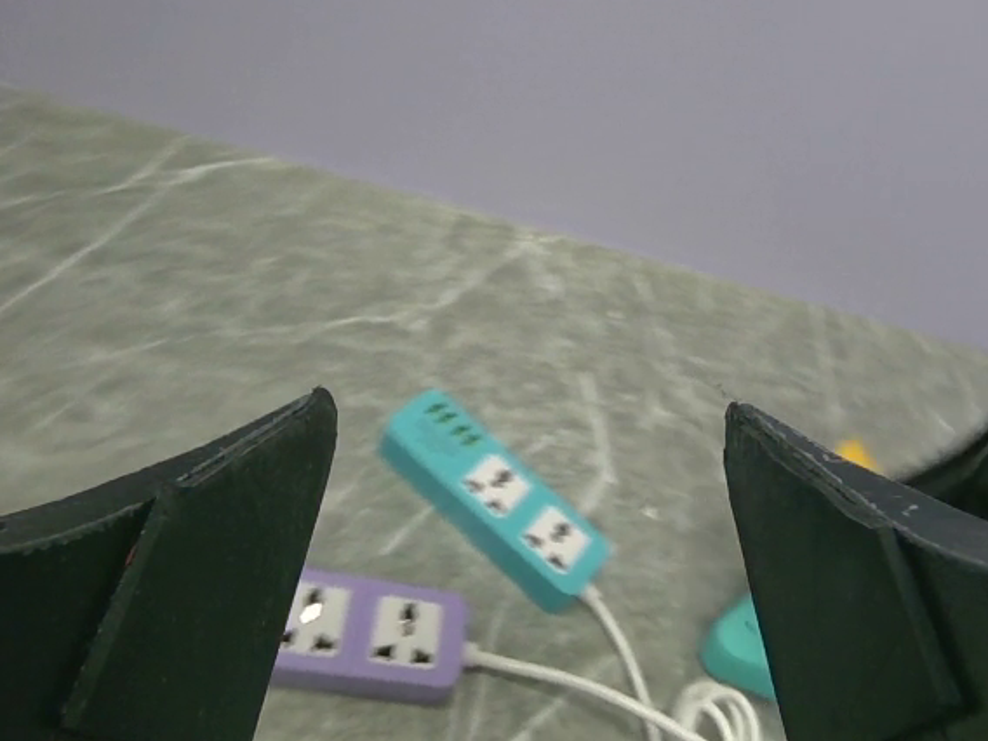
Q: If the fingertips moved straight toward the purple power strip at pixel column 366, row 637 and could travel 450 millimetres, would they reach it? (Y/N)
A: Y
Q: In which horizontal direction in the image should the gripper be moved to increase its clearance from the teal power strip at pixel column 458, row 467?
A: Right
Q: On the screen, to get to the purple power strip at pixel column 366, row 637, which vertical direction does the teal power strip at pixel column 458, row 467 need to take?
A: Down
